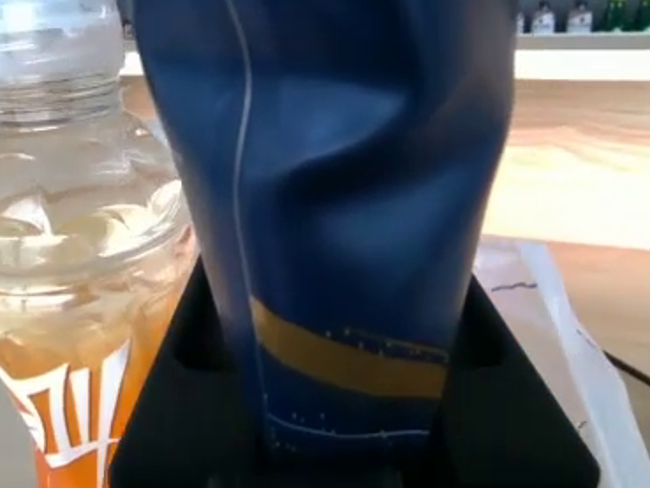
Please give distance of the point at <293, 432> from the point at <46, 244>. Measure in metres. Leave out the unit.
0.09
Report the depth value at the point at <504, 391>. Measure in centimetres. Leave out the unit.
8
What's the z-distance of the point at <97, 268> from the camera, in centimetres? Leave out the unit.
13
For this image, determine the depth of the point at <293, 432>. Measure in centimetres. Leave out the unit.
7
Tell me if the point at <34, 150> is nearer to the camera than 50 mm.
no
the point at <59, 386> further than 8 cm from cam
yes
